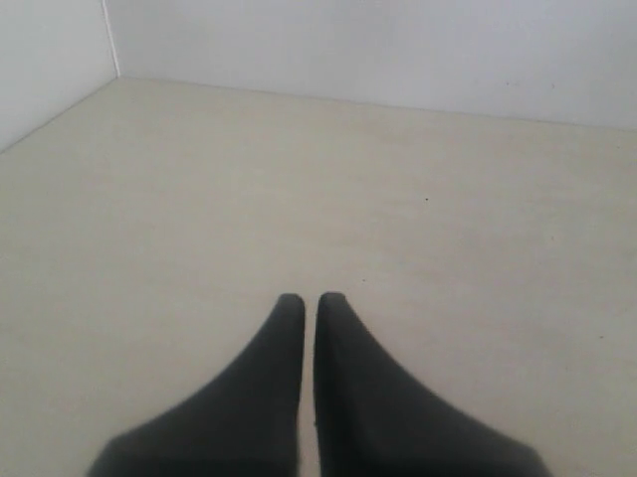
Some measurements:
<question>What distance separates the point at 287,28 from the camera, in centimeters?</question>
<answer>59.0 cm</answer>
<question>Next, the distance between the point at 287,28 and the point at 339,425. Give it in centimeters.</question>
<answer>58.3 cm</answer>
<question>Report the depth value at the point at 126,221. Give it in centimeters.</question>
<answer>42.1 cm</answer>
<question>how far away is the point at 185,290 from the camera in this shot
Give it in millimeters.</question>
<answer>353 mm</answer>
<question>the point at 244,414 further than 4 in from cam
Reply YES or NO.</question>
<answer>NO</answer>
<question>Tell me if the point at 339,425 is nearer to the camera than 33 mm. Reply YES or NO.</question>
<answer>NO</answer>
